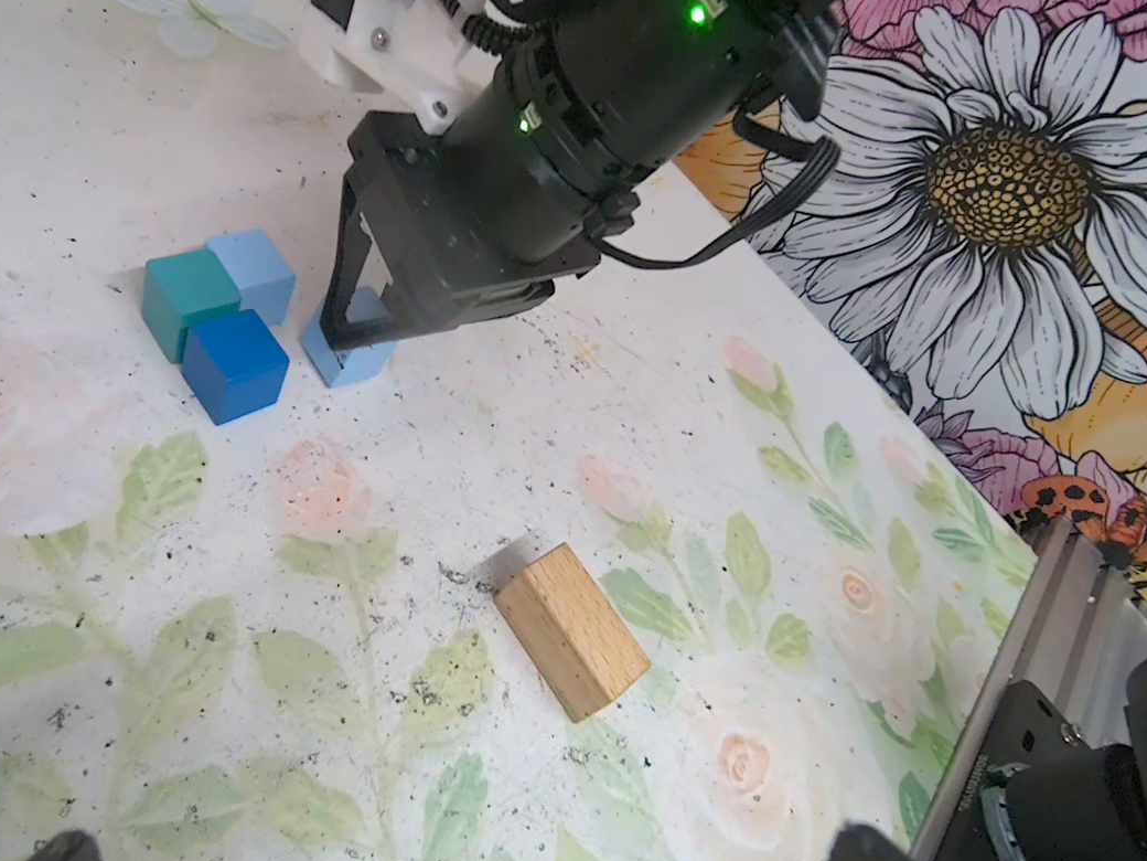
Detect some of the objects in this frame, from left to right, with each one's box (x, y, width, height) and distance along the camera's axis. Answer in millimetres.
green block: [142, 249, 98, 114], 309 mm
blue cube: [182, 309, 107, 116], 302 mm
blue cube: [206, 230, 88, 95], 332 mm
wooden block: [496, 543, 155, 179], 301 mm

